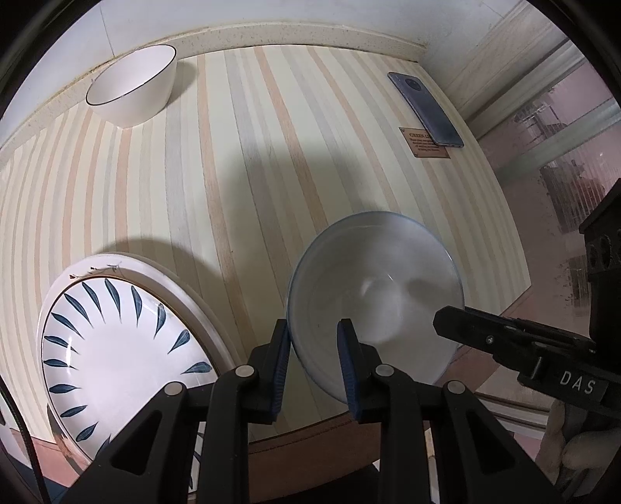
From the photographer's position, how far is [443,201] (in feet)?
0.855

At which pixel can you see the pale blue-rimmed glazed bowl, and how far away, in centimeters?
(375,295), 16.1 centimeters

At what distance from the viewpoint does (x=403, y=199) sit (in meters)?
0.244

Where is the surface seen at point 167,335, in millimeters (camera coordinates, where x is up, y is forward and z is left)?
(-52, 144, 105)

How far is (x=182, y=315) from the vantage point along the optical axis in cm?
14.0

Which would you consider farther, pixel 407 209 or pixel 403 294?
pixel 407 209

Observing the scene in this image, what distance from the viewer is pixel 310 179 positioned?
22.2 cm

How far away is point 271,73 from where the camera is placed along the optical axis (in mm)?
239

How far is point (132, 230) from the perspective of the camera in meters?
0.173

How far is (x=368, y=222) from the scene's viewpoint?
14.6 centimetres

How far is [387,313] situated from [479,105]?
18.93 inches

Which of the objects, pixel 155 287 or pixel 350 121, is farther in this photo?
pixel 350 121

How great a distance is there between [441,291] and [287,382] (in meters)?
0.144

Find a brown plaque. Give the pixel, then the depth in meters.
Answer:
(423,144), 0.272 meters

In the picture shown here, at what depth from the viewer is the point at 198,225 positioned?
0.623 feet

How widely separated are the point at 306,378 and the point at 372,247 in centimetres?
12.4

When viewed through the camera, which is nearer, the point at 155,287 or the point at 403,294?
the point at 155,287

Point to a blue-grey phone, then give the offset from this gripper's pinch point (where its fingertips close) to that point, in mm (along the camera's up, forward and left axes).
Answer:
[425, 111], offset (271, 154, -176)

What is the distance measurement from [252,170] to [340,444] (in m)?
0.280

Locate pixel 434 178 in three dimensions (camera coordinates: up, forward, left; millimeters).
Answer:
(108, 264, -156)
